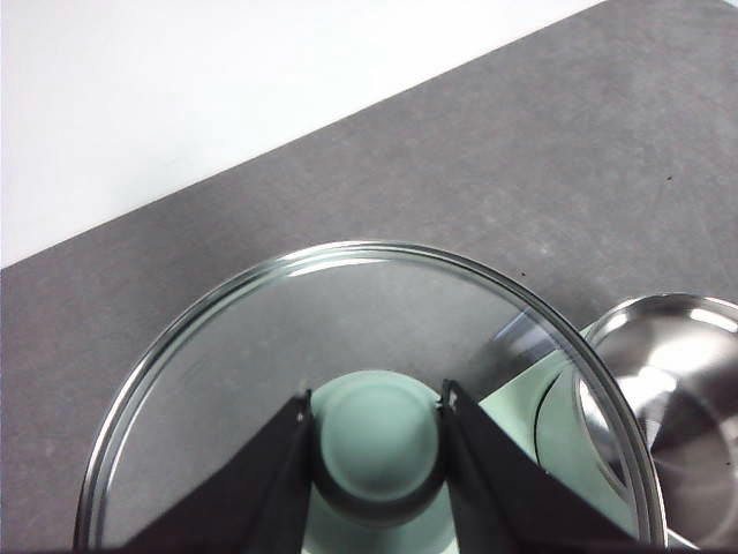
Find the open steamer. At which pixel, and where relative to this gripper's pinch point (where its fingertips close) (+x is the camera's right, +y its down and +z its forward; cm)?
(669, 405), offset (21.4, 6.5, 26.6)

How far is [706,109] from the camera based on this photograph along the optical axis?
652 millimetres

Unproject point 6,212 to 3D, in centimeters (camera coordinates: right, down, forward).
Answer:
(-33.3, -5.8, 47.1)

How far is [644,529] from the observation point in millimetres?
139

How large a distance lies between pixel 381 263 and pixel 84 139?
0.41 meters

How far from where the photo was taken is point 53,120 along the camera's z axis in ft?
1.43

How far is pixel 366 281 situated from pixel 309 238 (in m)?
0.09

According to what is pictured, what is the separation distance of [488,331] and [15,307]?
1.419 feet

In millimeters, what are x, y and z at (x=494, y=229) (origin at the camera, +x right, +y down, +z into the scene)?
(121, -50, 545)

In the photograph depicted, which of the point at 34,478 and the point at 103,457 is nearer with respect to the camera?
the point at 103,457

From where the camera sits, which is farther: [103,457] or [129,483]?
[129,483]

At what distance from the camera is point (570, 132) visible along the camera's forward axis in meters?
0.62

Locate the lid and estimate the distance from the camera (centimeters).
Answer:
(231,346), 46.7 centimeters

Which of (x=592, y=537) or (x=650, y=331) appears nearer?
(x=592, y=537)

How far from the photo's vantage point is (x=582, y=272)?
517mm

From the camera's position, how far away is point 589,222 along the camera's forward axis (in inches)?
21.73

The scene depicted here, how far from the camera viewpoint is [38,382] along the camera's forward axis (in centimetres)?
44.7

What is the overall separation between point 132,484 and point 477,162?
45.9 centimetres

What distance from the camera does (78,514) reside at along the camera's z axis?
138 millimetres
